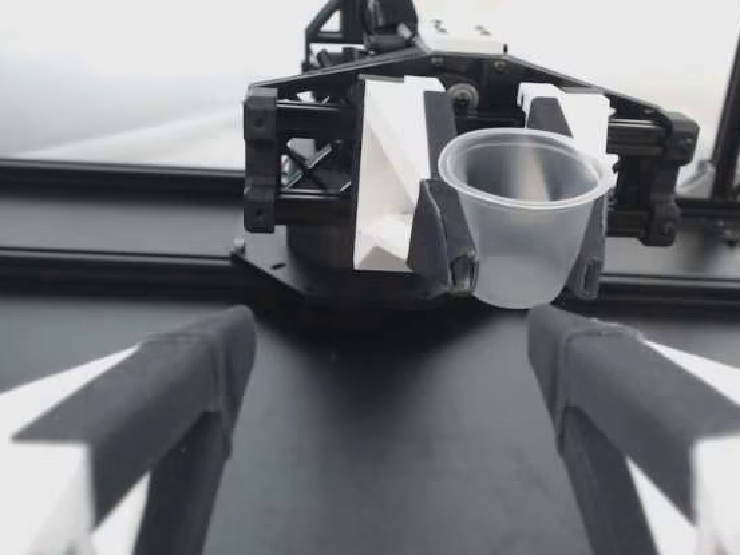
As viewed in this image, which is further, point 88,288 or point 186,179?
point 186,179

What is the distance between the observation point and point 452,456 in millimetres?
455

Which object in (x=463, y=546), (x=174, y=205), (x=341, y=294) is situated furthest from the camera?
(x=174, y=205)

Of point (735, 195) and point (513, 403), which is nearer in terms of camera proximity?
point (513, 403)

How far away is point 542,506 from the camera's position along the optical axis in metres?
0.425

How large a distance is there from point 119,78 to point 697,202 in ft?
1.832

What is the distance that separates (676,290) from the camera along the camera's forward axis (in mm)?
600

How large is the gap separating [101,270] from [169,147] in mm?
298

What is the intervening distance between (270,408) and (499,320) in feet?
0.574

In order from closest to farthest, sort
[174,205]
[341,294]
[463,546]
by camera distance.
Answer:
[463,546] < [341,294] < [174,205]

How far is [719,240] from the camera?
69.9 centimetres

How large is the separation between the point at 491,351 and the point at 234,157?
43.2cm

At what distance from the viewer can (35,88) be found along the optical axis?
2.763ft

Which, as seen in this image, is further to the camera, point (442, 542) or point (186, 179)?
point (186, 179)

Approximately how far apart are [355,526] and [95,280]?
294 mm

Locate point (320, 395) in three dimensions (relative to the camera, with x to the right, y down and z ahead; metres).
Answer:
(-0.029, 0.069, 0.499)

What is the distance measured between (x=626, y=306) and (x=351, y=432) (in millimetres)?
238

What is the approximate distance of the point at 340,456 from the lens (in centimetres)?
45.4

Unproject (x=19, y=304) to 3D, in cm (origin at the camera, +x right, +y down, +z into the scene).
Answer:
(-23.3, 1.8, 58.0)

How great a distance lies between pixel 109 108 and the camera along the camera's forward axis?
863mm

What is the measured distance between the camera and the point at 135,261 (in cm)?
60.2

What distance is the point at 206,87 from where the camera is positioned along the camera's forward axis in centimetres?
86.7

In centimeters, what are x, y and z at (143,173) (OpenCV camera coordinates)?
(-19.5, -9.0, 74.6)
